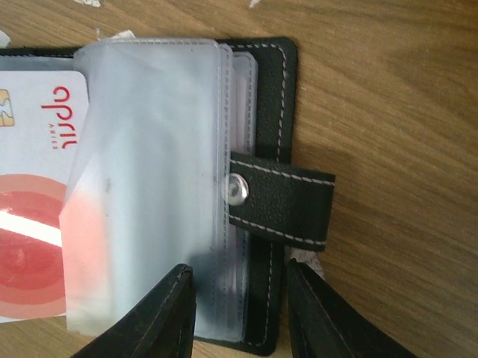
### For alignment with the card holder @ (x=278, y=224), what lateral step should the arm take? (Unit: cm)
1.0 cm right

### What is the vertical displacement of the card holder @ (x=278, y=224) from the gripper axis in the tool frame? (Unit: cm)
2.6 cm up

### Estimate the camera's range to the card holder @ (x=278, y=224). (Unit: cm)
About 8.0 cm

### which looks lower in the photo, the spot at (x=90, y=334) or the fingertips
The spot at (x=90, y=334)

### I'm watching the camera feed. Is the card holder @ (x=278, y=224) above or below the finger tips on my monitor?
Above

